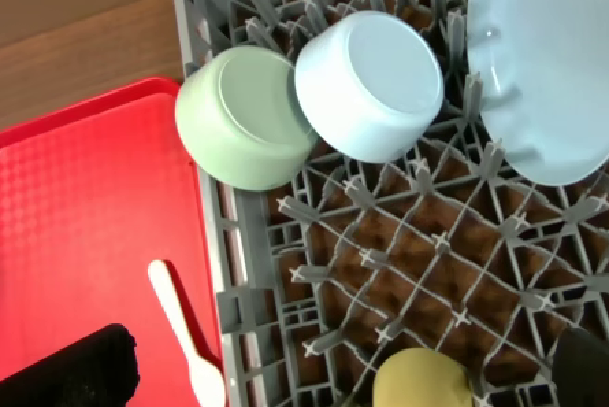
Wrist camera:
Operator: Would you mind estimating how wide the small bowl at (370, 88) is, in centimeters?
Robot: about 10.1 cm
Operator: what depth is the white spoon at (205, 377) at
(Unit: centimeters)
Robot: about 39.9 cm
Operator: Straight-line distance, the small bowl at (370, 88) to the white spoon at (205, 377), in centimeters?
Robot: about 29.4 cm
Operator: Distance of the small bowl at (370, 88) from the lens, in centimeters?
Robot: about 30.5 cm
